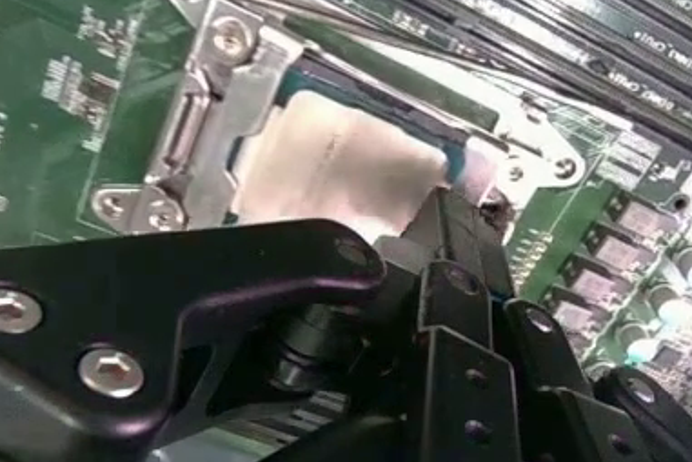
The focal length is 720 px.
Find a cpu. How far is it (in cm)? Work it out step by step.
Location: (344, 173)
Edge pixels: (243, 152), (443, 180)
Span in the image = √((443 - 243)² + (180 - 152)²) = 202 px
Real span ≈ 4.6 cm
Distance from the camera = focal length · real span / span in the image = 720 · 4.6 / 202 = 16.4 cm
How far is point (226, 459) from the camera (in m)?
0.211
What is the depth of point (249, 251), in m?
0.099
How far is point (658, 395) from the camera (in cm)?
12.0
